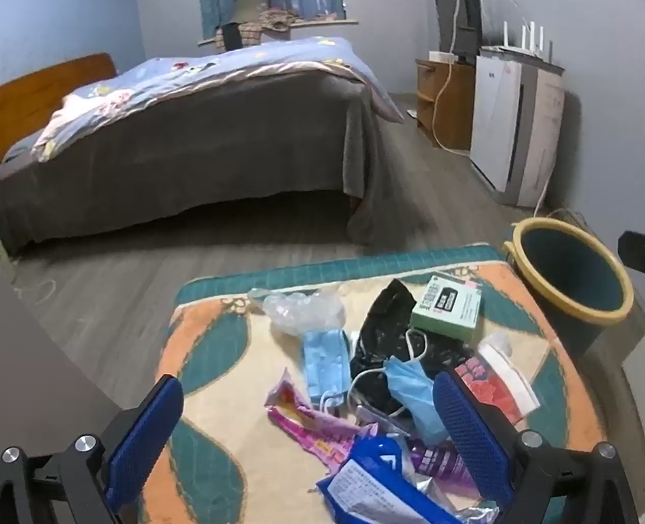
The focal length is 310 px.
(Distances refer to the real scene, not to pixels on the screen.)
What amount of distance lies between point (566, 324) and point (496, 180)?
2.993 feet

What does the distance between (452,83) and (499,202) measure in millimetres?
743

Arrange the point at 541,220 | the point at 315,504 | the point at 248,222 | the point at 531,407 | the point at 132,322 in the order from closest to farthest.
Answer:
the point at 531,407 < the point at 315,504 < the point at 541,220 < the point at 132,322 < the point at 248,222

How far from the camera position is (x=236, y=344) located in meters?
0.369

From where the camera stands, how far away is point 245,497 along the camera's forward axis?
22.2 centimetres

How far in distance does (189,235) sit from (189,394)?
817 millimetres

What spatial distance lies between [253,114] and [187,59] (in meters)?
1.743

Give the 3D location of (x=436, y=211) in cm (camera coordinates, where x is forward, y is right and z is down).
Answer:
(104.3, 40.1, -18.1)

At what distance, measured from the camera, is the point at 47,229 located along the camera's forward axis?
3.373 feet

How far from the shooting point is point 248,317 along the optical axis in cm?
40.1

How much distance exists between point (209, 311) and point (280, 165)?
555 millimetres

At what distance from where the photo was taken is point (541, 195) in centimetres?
102.1

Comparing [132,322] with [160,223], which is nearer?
[132,322]

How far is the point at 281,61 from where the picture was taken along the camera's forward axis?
728 mm

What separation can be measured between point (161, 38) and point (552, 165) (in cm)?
375.3

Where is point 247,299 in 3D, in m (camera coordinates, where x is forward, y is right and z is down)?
(0.421, -0.103, 0.050)

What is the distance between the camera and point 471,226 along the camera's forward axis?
0.960 m

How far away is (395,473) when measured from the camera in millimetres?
188

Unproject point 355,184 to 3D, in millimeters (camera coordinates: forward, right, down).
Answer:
(815, 88, -206)

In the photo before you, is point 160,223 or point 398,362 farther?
point 160,223

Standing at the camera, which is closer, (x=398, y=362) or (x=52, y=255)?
(x=398, y=362)

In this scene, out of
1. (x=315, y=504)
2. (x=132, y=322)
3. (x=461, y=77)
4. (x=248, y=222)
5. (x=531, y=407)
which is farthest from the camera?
(x=461, y=77)

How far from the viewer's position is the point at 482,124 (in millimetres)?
1130
